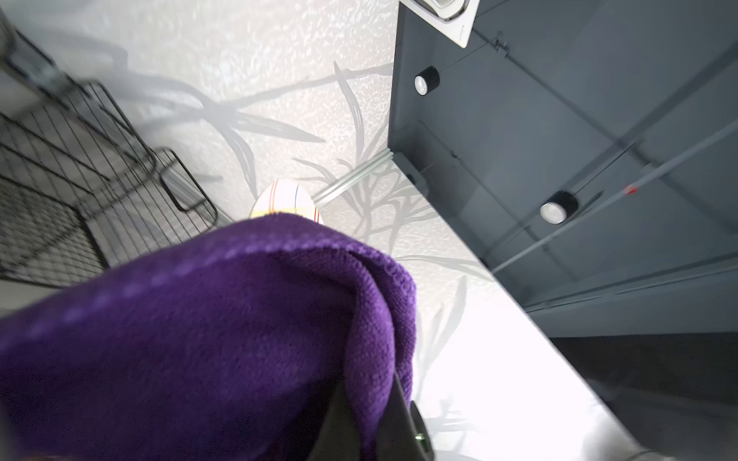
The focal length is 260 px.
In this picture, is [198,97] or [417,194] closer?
[198,97]

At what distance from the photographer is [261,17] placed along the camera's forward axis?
0.413 m

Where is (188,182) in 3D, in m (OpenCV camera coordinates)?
(-0.371, -0.091, 0.536)

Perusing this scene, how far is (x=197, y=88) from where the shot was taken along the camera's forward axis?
0.432 meters

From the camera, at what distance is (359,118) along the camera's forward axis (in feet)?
2.403

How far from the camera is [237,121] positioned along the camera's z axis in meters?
0.517

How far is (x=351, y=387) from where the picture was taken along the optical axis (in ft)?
0.227

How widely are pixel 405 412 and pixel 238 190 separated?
2.252ft

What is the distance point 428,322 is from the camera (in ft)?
2.471

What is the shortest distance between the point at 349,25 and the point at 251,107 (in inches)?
9.76

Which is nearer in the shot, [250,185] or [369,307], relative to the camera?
[369,307]

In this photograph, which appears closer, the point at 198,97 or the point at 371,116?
the point at 198,97

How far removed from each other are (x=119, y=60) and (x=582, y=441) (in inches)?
45.97

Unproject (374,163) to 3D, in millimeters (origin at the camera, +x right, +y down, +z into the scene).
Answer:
(27, -222, 925)

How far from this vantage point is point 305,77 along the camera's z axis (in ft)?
1.763

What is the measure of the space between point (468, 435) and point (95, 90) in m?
0.947

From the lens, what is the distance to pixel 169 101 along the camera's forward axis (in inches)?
16.45

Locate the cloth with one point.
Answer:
(200, 339)
